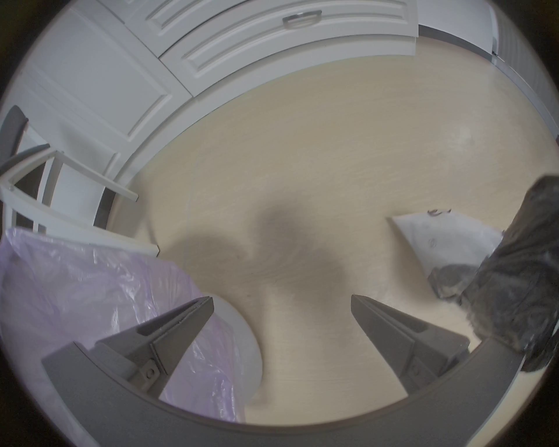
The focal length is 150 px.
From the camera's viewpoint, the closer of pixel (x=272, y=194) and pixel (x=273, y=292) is pixel (x=273, y=292).
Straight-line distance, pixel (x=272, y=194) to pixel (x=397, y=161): 192mm.
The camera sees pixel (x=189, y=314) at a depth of 62mm.
